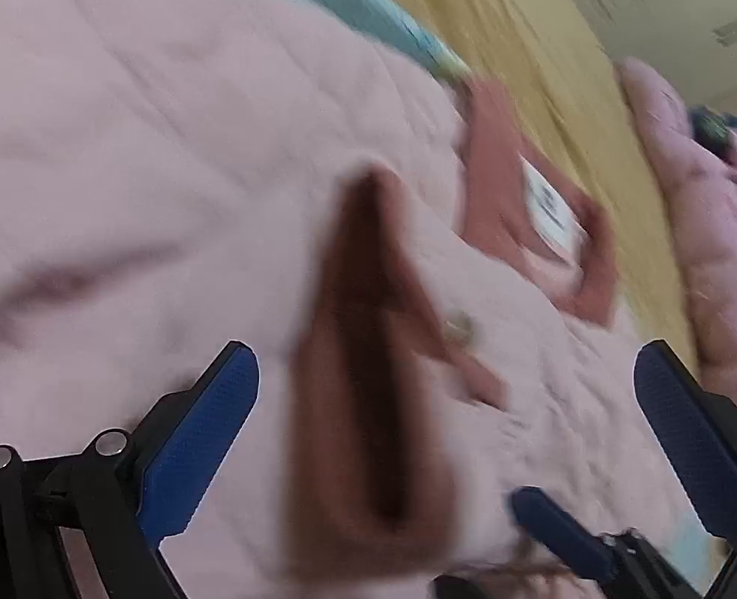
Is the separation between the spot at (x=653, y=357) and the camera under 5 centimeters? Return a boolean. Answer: False
